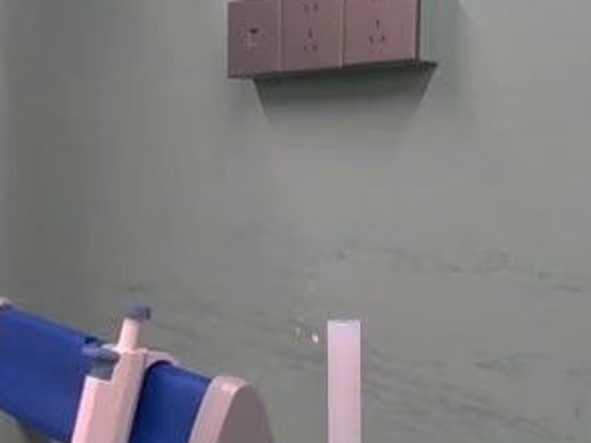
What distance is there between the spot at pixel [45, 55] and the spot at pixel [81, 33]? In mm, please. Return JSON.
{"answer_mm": 108}
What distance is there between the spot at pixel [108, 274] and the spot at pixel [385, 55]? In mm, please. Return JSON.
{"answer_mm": 574}
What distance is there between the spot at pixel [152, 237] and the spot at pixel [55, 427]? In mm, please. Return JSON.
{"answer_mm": 564}
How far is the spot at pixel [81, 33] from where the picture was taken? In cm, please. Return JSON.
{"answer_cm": 116.8}
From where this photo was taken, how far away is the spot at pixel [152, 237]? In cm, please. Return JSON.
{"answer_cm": 106.6}
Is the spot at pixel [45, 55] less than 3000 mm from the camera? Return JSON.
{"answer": true}
